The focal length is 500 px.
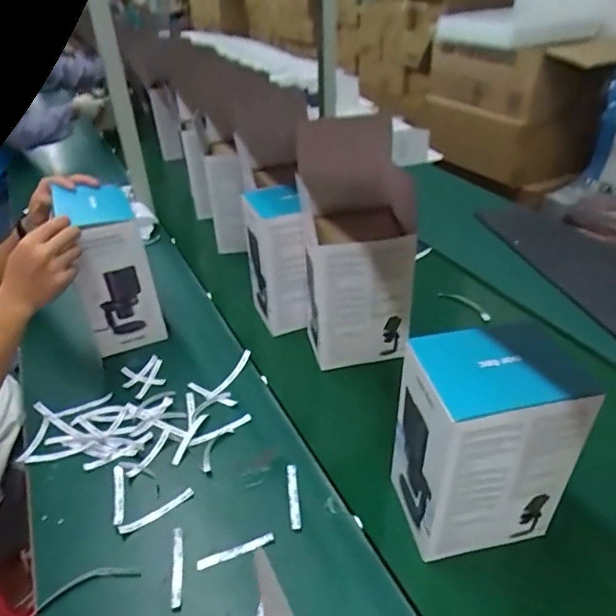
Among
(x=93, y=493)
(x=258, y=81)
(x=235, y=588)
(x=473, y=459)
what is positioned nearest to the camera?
(x=473, y=459)

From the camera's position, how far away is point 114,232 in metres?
0.766

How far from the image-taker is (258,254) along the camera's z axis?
32.97 inches

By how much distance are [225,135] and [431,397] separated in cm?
87.6

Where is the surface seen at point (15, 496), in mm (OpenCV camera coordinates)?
(-469, 302, 800)

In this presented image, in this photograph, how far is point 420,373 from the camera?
0.482 meters

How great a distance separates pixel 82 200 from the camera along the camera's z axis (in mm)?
791

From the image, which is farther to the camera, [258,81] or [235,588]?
[258,81]

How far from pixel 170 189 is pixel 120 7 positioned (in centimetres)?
58.3

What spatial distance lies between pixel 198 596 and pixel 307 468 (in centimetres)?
19.2

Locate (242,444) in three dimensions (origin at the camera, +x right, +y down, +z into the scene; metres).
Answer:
(-0.091, 0.191, 0.696)

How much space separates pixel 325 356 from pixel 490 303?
35.4 cm

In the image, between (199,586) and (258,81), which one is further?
(258,81)

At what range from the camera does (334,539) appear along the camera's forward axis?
57.5cm

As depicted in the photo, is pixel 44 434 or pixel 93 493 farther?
pixel 44 434

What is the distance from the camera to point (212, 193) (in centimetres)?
105.9

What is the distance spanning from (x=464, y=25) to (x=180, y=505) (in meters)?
1.780

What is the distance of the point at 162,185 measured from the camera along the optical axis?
6.014 ft

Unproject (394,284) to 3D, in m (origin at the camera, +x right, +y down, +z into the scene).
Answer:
(0.127, -0.035, 0.735)

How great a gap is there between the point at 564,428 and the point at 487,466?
7.8 cm

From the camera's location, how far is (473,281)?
1.025m

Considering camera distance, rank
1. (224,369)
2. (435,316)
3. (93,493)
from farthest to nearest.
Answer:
1. (435,316)
2. (224,369)
3. (93,493)

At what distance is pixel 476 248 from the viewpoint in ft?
3.639
